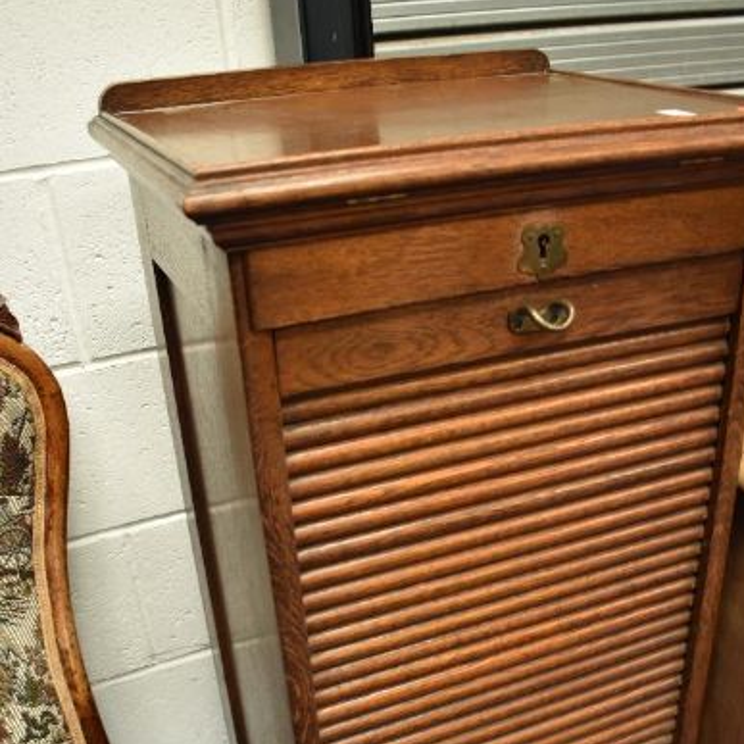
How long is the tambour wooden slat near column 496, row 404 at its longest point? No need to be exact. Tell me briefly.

It comes to about 0.4 meters.

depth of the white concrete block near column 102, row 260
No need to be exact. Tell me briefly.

1.7 meters from the camera.

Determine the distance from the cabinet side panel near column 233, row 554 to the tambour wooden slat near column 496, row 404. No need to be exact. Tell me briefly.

Around 0.3 meters, point to point.

